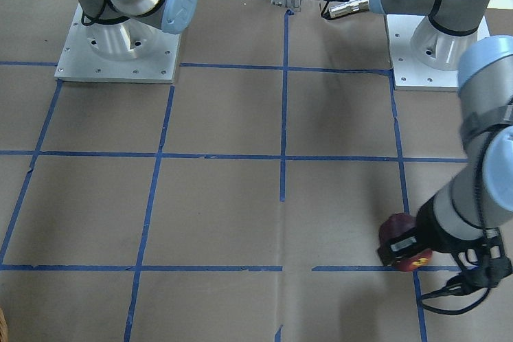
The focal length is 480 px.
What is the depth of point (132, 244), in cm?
86.3
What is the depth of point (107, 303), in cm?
80.6
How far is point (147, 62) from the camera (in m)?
1.069
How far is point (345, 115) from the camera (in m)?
1.037
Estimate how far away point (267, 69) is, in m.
1.090
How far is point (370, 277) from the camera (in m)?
0.851
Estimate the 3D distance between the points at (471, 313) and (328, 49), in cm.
67.6
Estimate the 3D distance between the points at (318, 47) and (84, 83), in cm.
53.1
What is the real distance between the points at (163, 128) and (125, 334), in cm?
42.2
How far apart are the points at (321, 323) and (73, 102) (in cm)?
70.1
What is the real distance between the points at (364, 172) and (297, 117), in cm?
19.4
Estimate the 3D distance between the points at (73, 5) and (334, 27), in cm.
62.5
